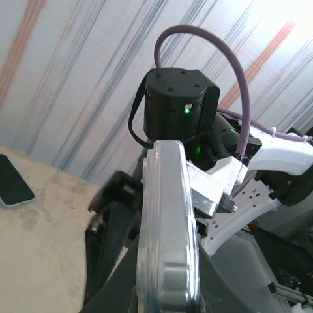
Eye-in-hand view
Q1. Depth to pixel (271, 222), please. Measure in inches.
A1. 123.4 in

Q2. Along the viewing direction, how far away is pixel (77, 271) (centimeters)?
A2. 50.7 cm

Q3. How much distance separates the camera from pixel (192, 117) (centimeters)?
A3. 24.2 cm

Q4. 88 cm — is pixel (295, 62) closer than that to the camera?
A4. Yes

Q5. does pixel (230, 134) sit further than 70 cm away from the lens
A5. No

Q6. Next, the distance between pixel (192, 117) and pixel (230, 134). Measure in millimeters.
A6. 81 mm

